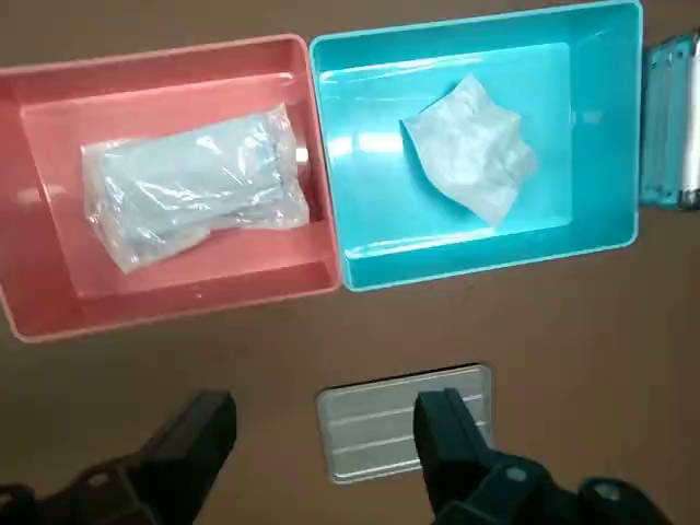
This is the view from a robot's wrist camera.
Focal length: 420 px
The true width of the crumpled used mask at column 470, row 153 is 140 mm.
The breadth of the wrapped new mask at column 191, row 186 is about 114 mm.
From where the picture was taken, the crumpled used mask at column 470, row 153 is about 499 mm away.
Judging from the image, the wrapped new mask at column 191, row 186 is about 233 mm long.
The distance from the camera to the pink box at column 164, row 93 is 457 mm.
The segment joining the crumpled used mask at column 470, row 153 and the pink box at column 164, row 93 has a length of 351 mm.
